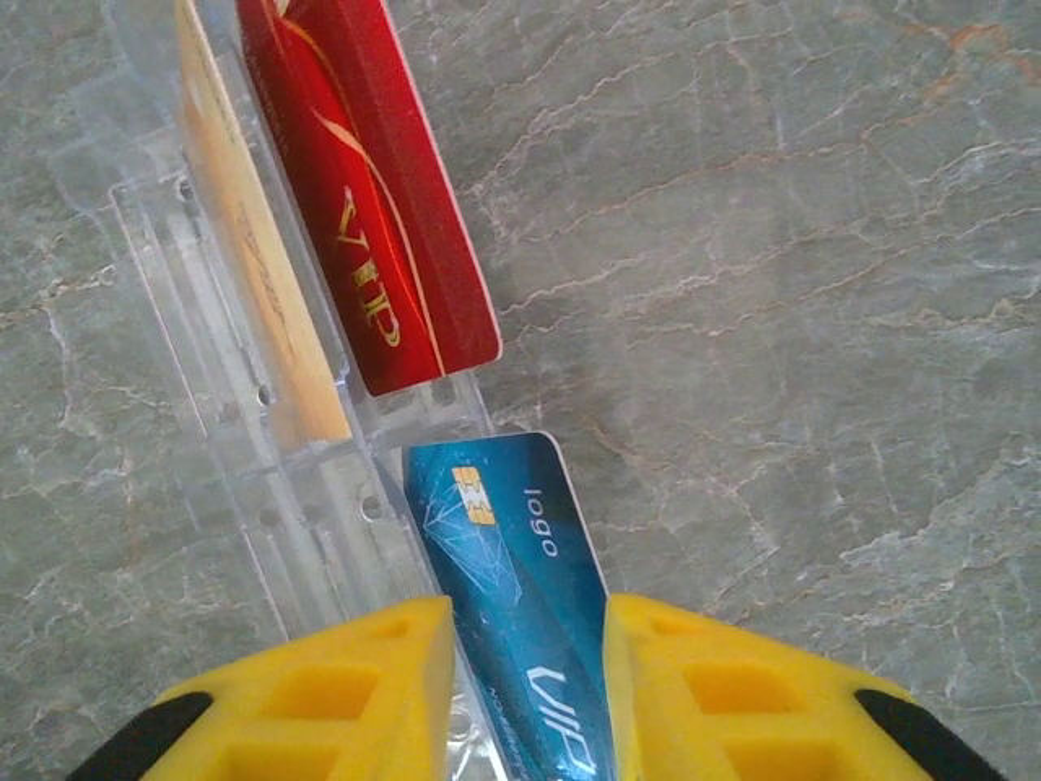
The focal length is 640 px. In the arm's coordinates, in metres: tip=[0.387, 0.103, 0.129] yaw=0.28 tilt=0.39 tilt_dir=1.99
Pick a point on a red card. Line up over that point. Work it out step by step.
Red card: pixel (342, 106)
Spot straight below the gripper: (532, 597)
Gap right in the image ≈ -0.029 m
Gap up in the image ≈ 0.077 m
Image right, in the arm's axes = (cos(yaw), sin(yaw)) = (cos(0.28), sin(0.28)) = (0.961, 0.276)
Image up, in the arm's axes = (-sin(yaw), cos(yaw)) = (-0.276, 0.961)
Move = gap right × image right + gap up × image up = -0.029 × (0.961, 0.276) + 0.077 × (-0.276, 0.961) = (-0.049, 0.066) m
Target = tip + move = (0.387, 0.103) + (-0.049, 0.066) = (0.338, 0.169) m
Distance to move = √((-0.049)² + 0.066²) = 0.082 m
Already lined up (within 0.02 m)? 0.082 ≥ 0.02, so no
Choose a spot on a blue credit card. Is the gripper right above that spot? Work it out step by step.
Blue credit card: pixel (493, 505)
Spot straight below the gripper: (532, 597)
Gap right in the image ≈ -0.006 m
Gap up in the image ≈ 0.014 m
Image right, in the arm's axes = (cos(yaw), sin(yaw)) = (cos(0.28), sin(0.28)) = (0.961, 0.276)
Image up, in the arm's axes = (-sin(yaw), cos(yaw)) = (-0.276, 0.961)
Move = gap right × image right + gap up × image up = -0.006 × (0.961, 0.276) + 0.014 × (-0.276, 0.961) = (-0.010, 0.012) m
Target = tip + move = (0.387, 0.103) + (-0.010, 0.012) = (0.377, 0.115) m
Distance to move = √((-0.010)² + 0.012²) = 0.016 m
Lined up (within 0.02 m)? 0.016 < 0.02, so yes
